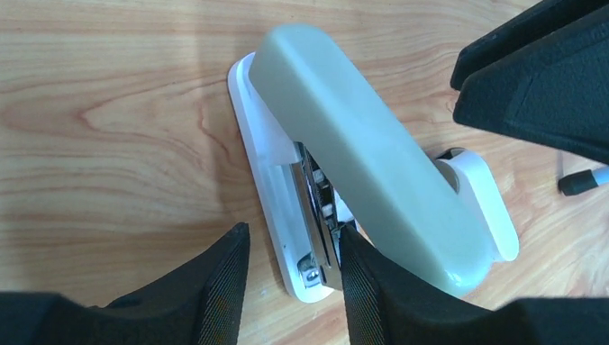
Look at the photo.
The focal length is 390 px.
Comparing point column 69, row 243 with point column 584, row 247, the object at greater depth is point column 584, row 247.
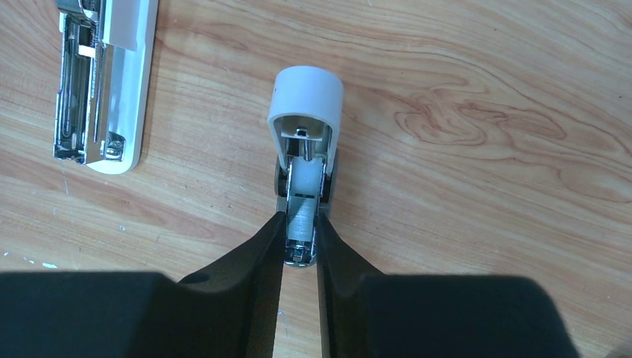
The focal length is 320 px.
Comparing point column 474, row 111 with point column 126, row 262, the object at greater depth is point column 126, row 262.
